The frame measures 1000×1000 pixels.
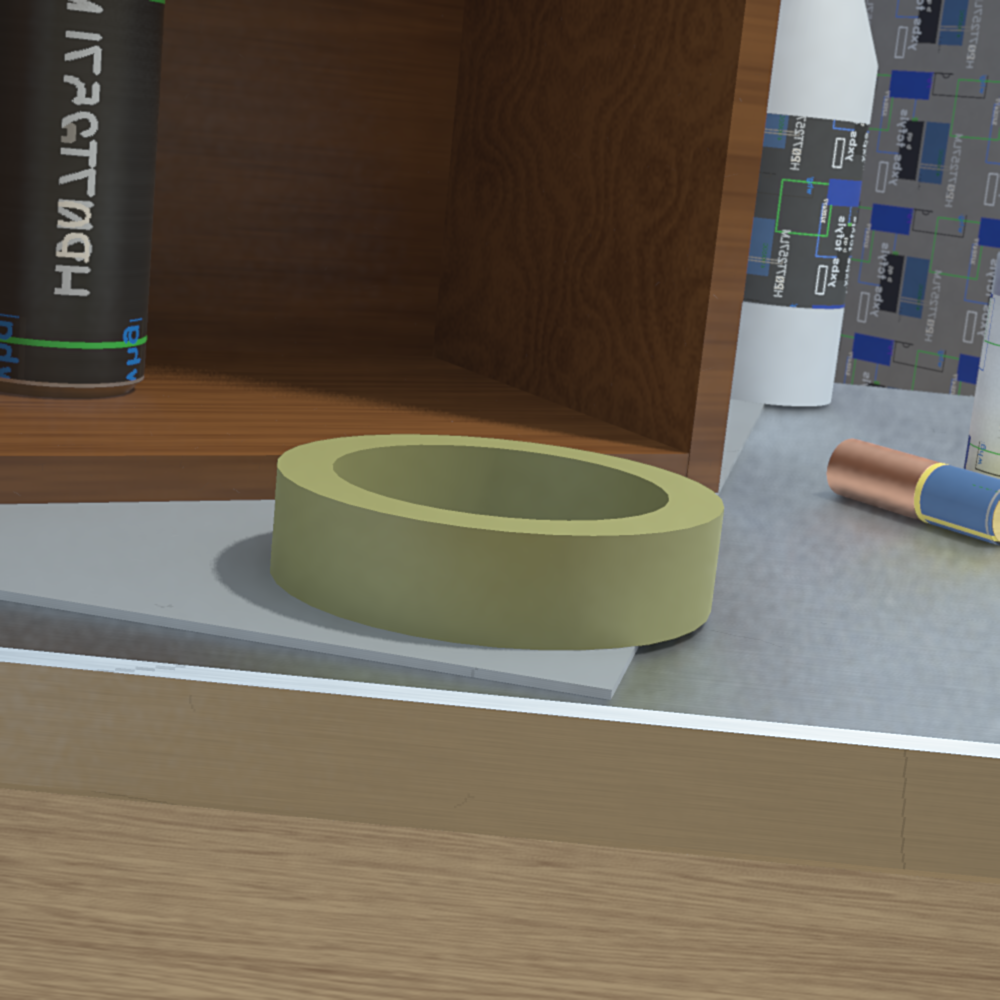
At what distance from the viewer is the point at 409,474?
428 mm

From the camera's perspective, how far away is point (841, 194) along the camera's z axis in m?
0.706

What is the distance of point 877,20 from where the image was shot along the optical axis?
4.503 m

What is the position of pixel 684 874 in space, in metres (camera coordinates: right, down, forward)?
(0.211, 0.429, 2.017)

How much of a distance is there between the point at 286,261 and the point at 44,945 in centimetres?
124.5

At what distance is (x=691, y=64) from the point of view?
0.516m

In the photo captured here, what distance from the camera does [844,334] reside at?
464.7 centimetres

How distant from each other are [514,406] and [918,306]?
4.051 m

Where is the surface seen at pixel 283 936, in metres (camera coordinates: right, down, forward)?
(-0.218, 0.439, 1.772)

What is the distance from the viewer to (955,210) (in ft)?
14.286

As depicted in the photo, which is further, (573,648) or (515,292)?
(515,292)

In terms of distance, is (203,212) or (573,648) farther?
(203,212)

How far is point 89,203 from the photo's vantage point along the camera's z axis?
494mm

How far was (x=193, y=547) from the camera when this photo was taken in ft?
1.332

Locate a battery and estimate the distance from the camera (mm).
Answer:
[917,488], 518 mm

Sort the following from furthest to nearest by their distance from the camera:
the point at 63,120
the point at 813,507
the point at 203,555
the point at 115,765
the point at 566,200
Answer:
the point at 566,200 > the point at 813,507 > the point at 63,120 > the point at 203,555 > the point at 115,765

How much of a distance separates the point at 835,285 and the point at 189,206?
0.873 feet

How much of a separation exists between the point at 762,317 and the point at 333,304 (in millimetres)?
179
